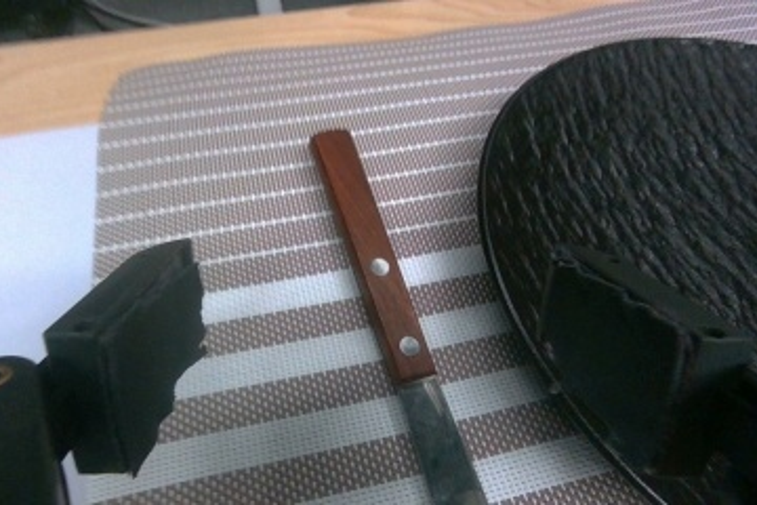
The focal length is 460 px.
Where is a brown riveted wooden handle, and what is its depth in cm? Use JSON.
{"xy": [385, 293], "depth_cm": 14.4}
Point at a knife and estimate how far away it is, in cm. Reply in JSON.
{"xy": [453, 485], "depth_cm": 12.3}
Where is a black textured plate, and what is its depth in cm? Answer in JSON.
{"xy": [627, 171], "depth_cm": 16.9}
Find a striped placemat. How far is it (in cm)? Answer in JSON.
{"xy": [282, 432], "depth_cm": 13.1}
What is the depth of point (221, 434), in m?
0.130
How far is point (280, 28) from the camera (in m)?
0.263
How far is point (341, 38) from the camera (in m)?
0.254
